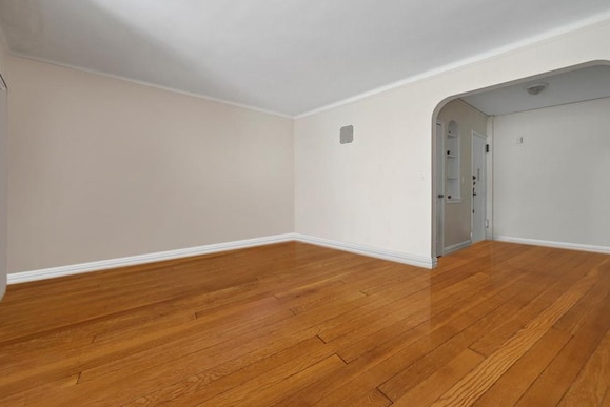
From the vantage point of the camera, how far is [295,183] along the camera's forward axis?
218 inches

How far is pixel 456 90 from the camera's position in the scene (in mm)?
3119

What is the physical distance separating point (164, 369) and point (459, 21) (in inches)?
136

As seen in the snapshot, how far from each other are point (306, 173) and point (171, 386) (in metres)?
4.24

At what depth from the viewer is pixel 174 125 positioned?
3988mm

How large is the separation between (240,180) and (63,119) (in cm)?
241

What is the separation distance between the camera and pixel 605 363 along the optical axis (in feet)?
5.16

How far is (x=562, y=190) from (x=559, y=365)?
4422mm

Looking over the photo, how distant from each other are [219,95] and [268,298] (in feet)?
10.7

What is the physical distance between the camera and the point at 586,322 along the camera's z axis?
2.05 metres

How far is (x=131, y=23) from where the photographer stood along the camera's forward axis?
235cm

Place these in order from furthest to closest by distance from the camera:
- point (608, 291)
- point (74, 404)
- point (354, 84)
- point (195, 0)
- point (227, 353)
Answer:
point (354, 84), point (608, 291), point (195, 0), point (227, 353), point (74, 404)

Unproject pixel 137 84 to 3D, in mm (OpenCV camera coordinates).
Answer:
(-2317, -1655, 3667)

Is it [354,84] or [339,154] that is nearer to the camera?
[354,84]

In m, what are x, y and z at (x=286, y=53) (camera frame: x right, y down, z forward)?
(-0.21, -1.66, 2.87)

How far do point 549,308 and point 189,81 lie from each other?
471 centimetres

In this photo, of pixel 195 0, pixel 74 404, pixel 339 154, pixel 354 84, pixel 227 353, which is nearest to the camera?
pixel 74 404

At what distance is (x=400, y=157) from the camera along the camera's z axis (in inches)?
148

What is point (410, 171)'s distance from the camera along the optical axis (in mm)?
3661

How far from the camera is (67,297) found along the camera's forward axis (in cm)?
262

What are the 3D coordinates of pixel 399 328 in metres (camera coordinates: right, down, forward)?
(0.70, 0.91, 1.98)

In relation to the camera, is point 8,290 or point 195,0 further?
point 8,290

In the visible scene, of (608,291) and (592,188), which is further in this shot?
(592,188)
